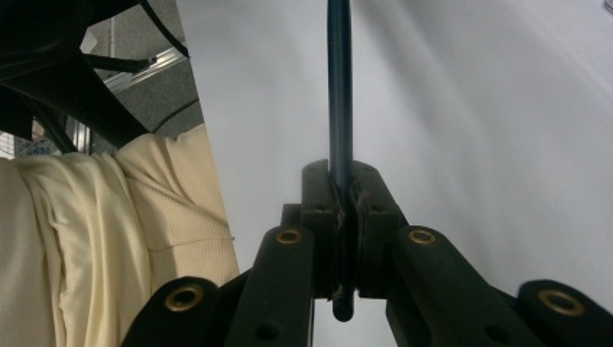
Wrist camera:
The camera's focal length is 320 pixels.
Prompt: Guess how far the brush located at (340, 87) is from the lens.
A) 0.180 m B) 0.087 m C) 0.042 m D) 0.020 m
Response: B) 0.087 m

Prompt: Does the spot at (83, 18) lie farther from the camera than the spot at (146, 279)?
A) Yes B) No
Response: A) Yes

Prompt: Give the range difference of the spot at (281, 60) relative to the spot at (406, 139).
A) 0.109 m B) 0.061 m
Response: B) 0.061 m

